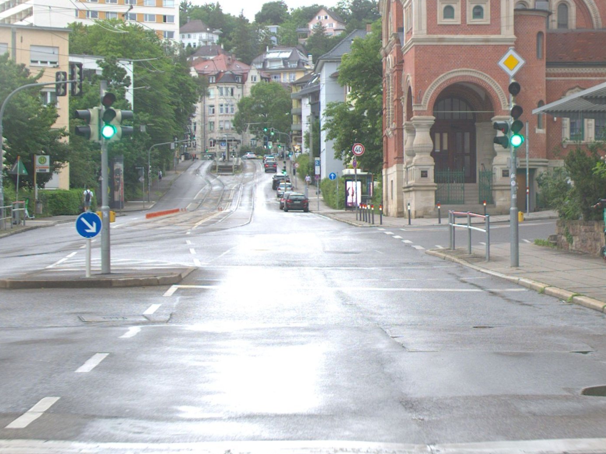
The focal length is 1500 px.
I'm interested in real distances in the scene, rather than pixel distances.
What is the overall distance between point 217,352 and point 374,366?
6.42 feet

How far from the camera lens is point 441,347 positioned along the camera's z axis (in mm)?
14636

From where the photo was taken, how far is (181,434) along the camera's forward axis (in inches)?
362

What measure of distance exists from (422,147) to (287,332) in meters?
55.3

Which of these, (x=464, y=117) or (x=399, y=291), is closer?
(x=399, y=291)

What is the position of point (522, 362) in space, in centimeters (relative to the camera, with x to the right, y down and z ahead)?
(192, 118, 1309)

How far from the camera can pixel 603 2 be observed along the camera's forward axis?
2957 inches

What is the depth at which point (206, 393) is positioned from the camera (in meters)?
10.9

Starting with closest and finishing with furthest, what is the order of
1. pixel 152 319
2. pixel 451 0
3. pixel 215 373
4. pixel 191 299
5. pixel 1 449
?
pixel 1 449 → pixel 215 373 → pixel 152 319 → pixel 191 299 → pixel 451 0

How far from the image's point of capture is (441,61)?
6672 centimetres

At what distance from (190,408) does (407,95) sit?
67930 millimetres

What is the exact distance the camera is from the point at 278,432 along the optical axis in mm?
9326

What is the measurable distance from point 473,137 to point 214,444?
62.9 meters

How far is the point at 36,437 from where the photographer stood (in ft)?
29.4

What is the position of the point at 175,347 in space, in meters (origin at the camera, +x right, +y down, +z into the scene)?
(-1.20, 1.13, 14.17)

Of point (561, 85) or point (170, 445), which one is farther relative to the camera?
point (561, 85)

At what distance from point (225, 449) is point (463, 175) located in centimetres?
6304

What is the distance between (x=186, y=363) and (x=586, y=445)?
5.05 m

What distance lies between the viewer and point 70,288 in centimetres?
2286

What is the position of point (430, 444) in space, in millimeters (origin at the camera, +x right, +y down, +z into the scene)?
(755, 1284, 8938)

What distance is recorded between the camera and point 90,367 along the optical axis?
12616 millimetres

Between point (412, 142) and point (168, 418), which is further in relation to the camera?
point (412, 142)

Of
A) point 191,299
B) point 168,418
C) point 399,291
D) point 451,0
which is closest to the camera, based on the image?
point 168,418
